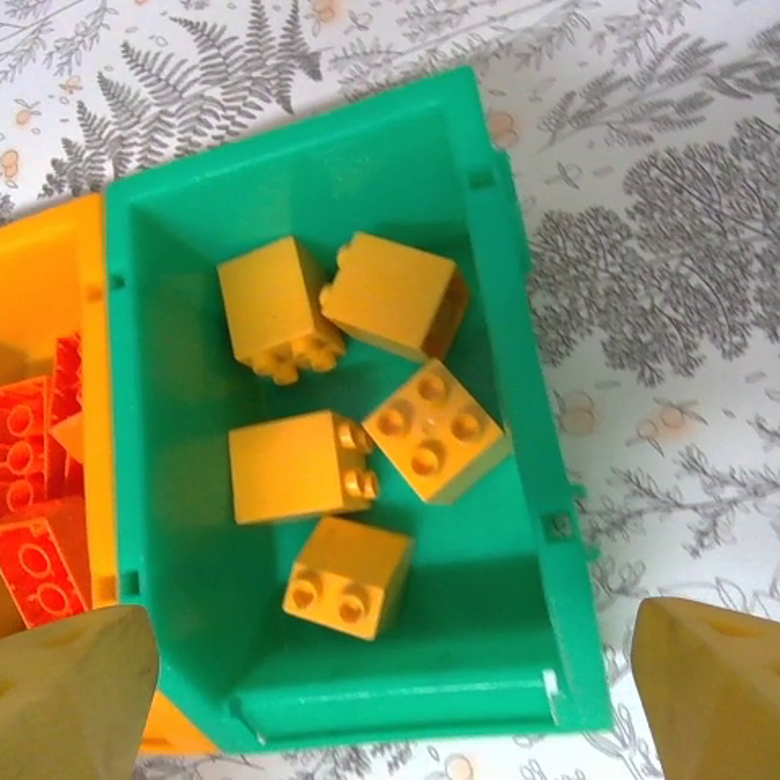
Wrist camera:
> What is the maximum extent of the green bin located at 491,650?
Approximately 18.1 cm
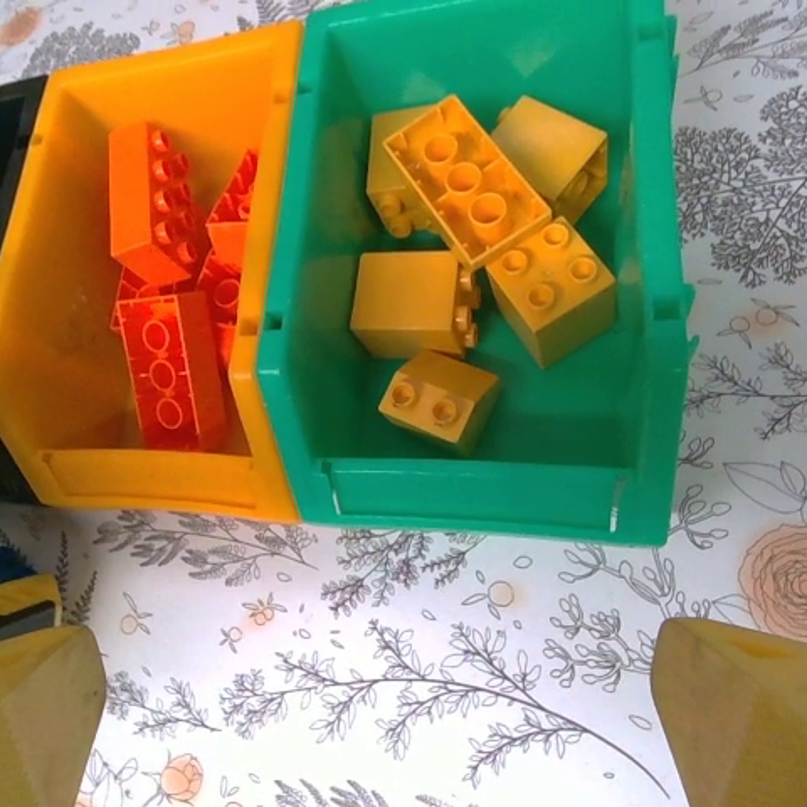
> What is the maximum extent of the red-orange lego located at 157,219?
Approximately 6.8 cm
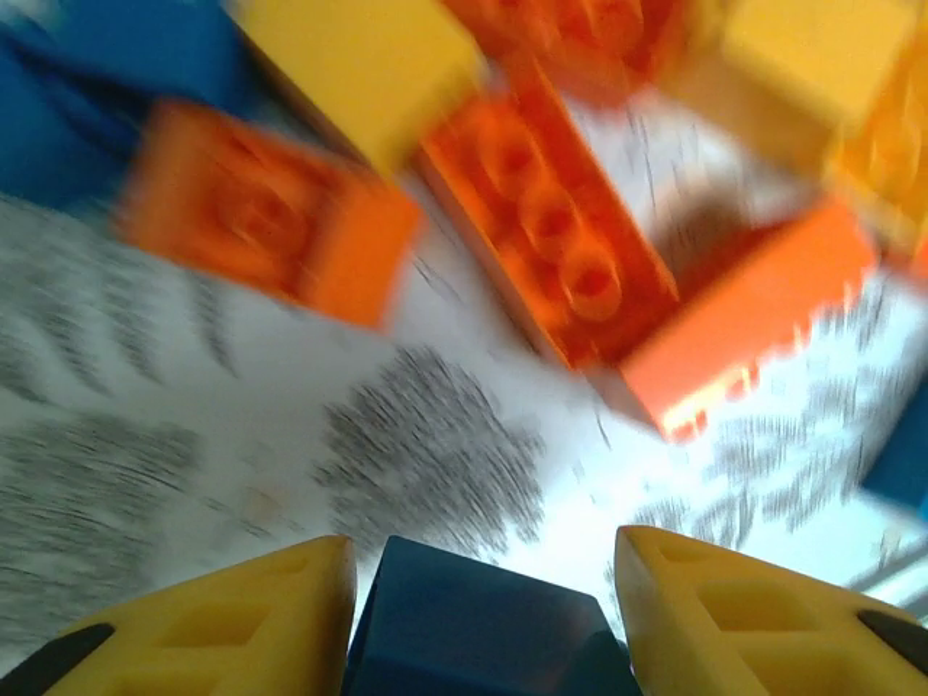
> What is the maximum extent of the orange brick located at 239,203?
Approximately 6.1 cm
